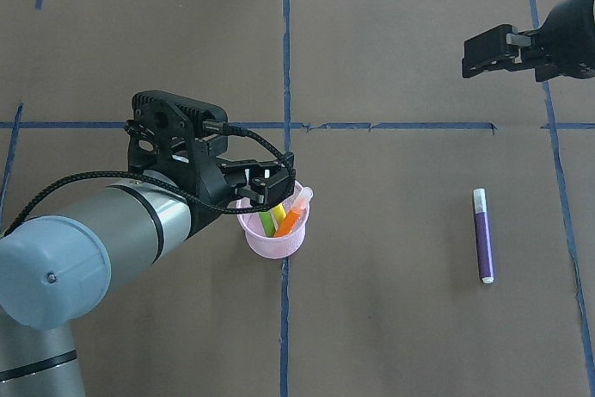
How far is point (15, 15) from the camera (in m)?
0.969
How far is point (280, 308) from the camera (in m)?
0.799
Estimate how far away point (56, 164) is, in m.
0.871
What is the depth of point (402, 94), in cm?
92.3
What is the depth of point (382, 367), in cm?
77.7
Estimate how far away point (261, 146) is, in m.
0.881
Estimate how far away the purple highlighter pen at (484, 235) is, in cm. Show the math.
Physical size ≈ 13.6 cm
Endpoints: (480, 187), (488, 283)
Size in the image = sqrt((488 - 480)^2 + (283 - 187)^2) = 96 px
Focal length ≈ 600 px
Distance = focal length * physical size / size in the image = 600 * 13.6 / 96 = 85.0 cm
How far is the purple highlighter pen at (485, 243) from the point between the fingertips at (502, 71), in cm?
26.3
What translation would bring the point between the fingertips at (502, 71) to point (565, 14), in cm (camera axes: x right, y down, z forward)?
0.3, -1.7, -14.9
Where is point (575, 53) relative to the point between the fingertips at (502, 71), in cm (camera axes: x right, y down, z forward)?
1.1, 1.7, -15.0
